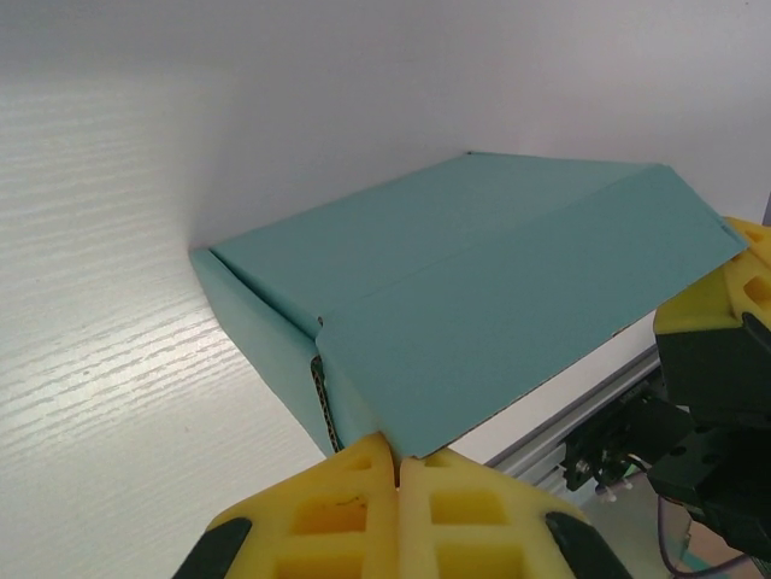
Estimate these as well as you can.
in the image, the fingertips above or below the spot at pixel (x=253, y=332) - below
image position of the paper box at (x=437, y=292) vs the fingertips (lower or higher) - higher
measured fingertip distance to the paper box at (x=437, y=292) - 0.04 meters
